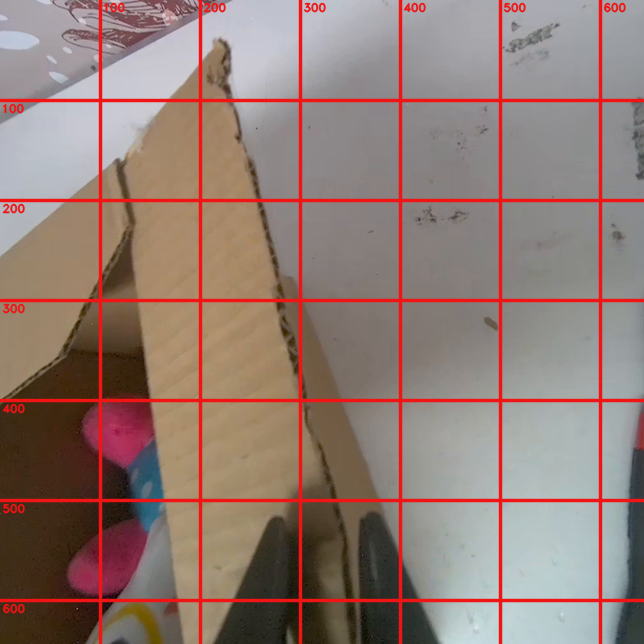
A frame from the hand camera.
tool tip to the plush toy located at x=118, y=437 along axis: 12 centimetres.
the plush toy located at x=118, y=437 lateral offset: 11 centimetres left.
